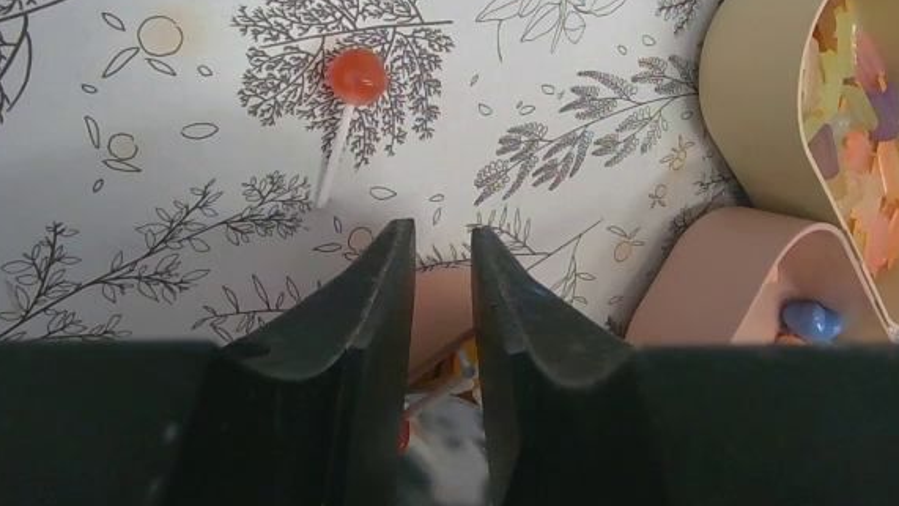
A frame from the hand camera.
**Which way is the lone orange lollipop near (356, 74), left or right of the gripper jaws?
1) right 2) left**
2

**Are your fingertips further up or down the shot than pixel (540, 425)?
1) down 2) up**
2

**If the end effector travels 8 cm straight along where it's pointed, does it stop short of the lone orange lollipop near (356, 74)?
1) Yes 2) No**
2

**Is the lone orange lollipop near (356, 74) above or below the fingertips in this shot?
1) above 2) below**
1

